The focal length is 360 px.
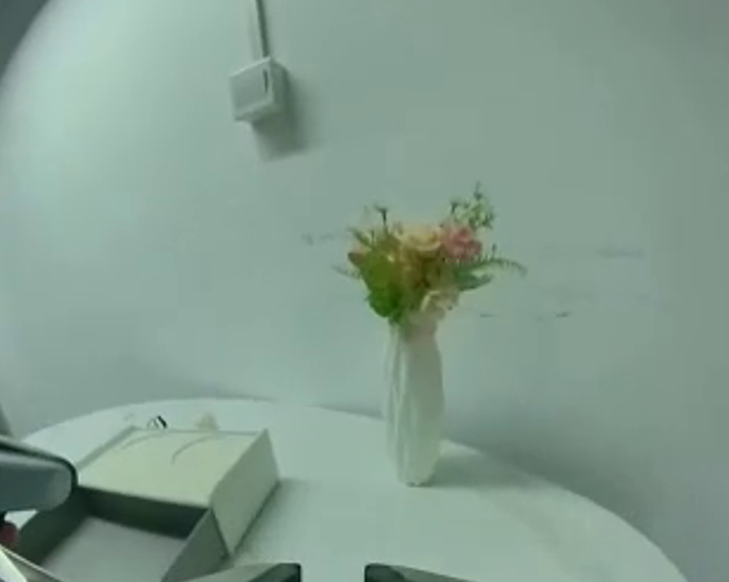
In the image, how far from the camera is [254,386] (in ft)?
2.344

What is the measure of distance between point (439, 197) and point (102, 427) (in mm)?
798

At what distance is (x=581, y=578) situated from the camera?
9.25 inches

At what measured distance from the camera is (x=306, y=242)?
61.7cm

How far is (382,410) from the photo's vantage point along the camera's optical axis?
1.964ft

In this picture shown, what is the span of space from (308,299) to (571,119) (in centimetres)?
47.5

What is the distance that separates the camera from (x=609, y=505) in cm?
45.1

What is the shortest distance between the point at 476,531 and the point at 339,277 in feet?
1.394

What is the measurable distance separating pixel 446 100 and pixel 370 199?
0.177 metres

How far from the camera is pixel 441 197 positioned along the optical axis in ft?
1.712

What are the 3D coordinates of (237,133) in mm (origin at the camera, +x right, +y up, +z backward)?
(-222, 296, -644)

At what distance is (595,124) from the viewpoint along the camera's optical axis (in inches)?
16.96

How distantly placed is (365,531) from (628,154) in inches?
21.90

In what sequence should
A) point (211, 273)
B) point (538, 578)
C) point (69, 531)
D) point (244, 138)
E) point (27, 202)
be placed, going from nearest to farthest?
point (538, 578)
point (69, 531)
point (244, 138)
point (211, 273)
point (27, 202)

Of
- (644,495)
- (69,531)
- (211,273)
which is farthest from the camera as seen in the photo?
(211,273)

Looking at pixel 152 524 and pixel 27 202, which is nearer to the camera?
pixel 152 524

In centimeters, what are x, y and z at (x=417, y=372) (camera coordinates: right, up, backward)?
(5.7, -8.4, -37.0)

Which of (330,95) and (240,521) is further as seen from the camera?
(330,95)

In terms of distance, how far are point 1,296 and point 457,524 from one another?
230.6cm

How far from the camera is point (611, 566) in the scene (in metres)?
0.242

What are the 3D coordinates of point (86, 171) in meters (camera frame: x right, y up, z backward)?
(-0.752, 0.380, -0.863)

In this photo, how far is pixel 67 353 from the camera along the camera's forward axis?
3.629 feet

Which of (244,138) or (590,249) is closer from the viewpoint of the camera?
(590,249)
